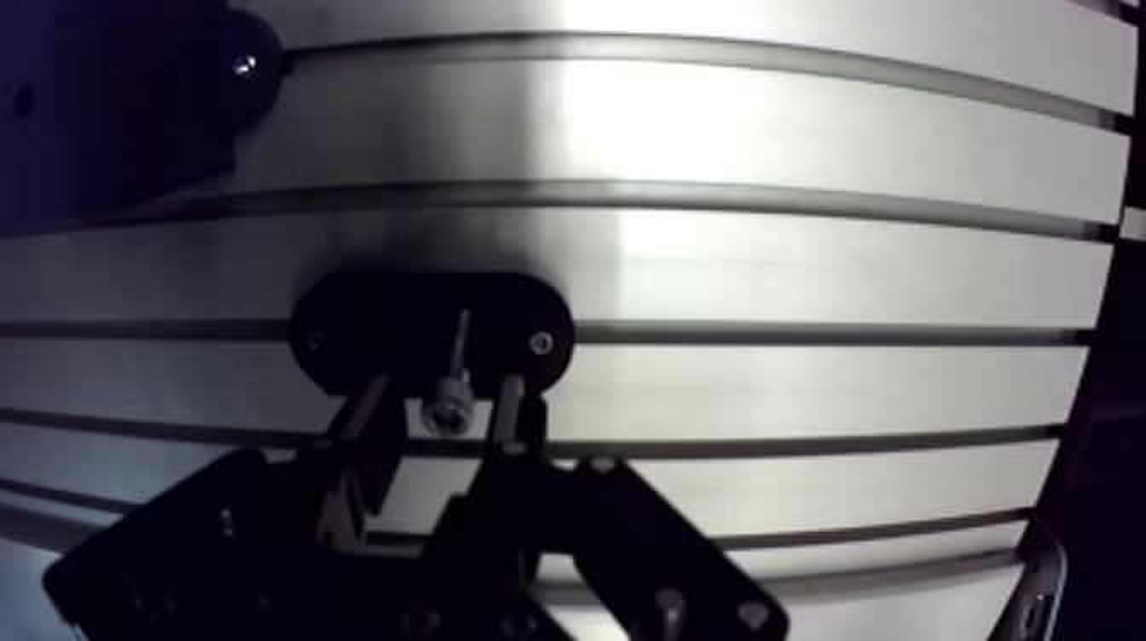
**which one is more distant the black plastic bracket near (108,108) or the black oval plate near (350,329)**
The black oval plate.

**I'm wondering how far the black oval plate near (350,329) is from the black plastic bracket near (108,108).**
11.4 cm.

